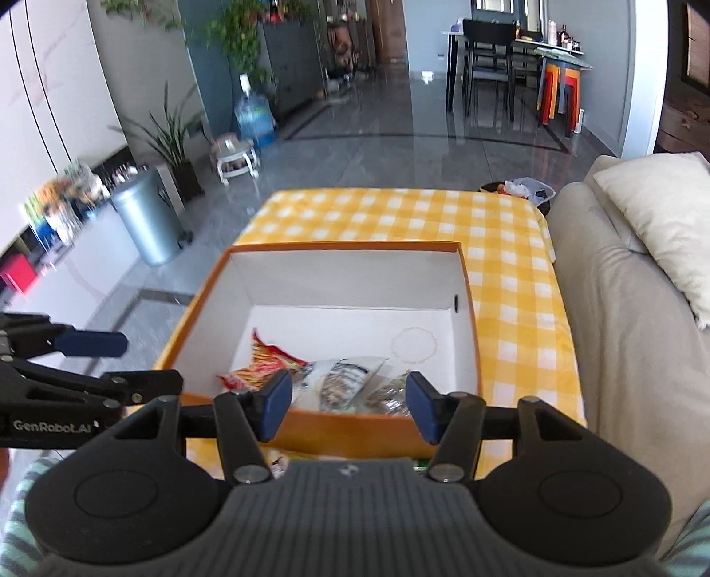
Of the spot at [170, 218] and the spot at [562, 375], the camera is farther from the spot at [170, 218].
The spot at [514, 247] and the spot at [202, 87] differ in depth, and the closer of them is the spot at [514, 247].
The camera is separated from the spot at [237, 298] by 43 centimeters.
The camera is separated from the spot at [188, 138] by 184 centimeters.
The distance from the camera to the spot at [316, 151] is 197 centimeters.
